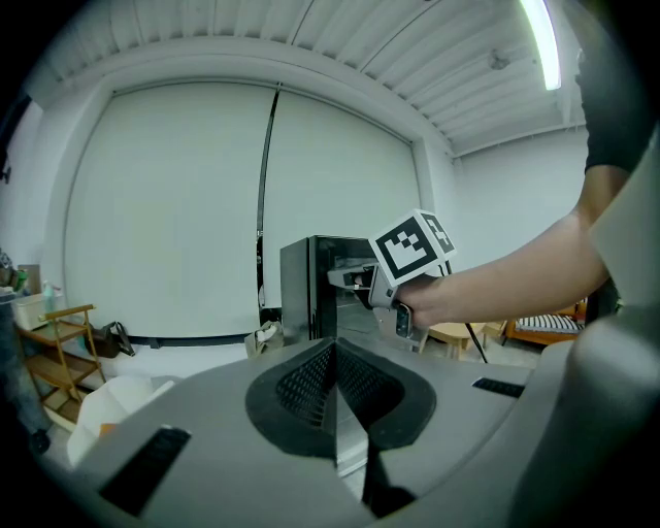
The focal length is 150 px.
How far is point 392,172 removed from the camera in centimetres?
149.7

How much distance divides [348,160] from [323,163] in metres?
0.26

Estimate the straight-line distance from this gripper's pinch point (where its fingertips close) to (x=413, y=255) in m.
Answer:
0.11

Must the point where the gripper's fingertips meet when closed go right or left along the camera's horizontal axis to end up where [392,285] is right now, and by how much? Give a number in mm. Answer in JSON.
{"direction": "right", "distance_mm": 61}

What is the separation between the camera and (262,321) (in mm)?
1020

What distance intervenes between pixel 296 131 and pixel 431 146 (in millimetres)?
1829

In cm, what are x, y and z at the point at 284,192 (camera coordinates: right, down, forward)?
(-33.9, -51.3, 103.8)

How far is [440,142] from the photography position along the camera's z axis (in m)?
1.67

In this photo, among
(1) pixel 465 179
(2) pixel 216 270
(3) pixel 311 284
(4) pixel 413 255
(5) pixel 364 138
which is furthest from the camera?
(1) pixel 465 179

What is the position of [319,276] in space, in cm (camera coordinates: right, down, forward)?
(-2.3, 2.5, 29.1)

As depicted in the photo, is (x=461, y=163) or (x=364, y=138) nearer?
(x=364, y=138)

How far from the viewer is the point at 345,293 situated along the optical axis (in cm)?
32.3

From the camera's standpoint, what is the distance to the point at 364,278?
226 mm

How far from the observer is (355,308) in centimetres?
33.8

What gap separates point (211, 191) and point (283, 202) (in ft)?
1.58

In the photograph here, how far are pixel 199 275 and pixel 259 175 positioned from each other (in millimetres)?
764

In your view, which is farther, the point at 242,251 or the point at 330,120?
the point at 330,120

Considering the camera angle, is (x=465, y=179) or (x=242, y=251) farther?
(x=465, y=179)

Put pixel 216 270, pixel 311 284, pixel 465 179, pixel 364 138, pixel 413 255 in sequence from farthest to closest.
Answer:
1. pixel 465 179
2. pixel 364 138
3. pixel 216 270
4. pixel 311 284
5. pixel 413 255

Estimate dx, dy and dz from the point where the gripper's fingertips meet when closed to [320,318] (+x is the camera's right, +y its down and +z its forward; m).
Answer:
(-0.030, 0.054, 0.184)

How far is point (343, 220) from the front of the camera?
4.128ft

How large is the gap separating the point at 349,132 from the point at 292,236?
118.2 centimetres

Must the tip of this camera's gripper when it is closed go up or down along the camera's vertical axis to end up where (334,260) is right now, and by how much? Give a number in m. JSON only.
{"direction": "up", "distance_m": 0.059}

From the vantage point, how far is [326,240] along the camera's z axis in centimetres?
29.8

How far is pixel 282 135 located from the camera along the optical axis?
0.98 metres

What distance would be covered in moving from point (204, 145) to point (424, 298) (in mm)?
1380

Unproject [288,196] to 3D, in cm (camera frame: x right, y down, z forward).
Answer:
(-31.1, -48.5, 105.3)
